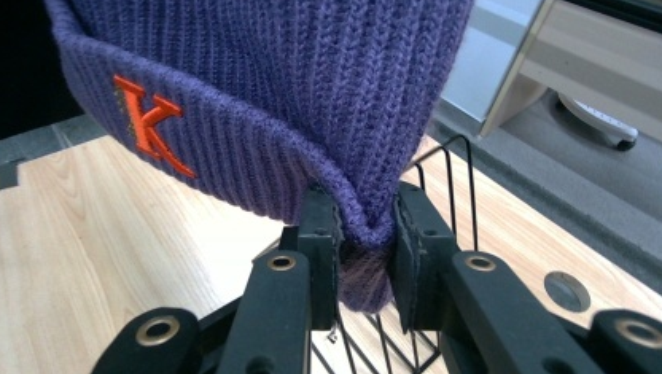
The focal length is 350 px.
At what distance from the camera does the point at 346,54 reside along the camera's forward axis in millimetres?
72

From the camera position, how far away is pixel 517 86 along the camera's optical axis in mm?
1422

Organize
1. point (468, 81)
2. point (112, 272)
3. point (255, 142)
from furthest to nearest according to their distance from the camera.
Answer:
point (468, 81)
point (112, 272)
point (255, 142)

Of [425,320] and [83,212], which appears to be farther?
[83,212]

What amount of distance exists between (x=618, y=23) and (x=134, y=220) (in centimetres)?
136.7

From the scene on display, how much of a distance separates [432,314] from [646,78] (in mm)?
1396

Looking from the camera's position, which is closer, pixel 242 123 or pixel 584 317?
pixel 242 123

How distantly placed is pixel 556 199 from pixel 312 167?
1.500 metres

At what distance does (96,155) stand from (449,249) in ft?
1.777

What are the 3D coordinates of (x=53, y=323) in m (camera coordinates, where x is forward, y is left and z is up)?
(0.325, 0.262, -0.129)

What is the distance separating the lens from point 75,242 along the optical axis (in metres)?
0.385

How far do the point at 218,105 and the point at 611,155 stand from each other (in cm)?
190.7

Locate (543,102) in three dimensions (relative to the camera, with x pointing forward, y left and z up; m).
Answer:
(1.759, -1.090, 0.434)

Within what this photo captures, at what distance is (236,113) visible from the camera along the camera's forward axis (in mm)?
89

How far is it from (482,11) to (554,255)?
3.807 feet

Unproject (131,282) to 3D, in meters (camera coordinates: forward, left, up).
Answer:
(0.359, 0.208, -0.099)

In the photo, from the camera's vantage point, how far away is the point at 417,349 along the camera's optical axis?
33.5 centimetres

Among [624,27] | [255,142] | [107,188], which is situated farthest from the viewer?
[624,27]

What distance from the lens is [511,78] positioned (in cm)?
132.7

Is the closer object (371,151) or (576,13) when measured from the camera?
(371,151)

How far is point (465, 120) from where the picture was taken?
5.063 ft

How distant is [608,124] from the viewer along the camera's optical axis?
1.510m

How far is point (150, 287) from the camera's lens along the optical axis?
0.357 m
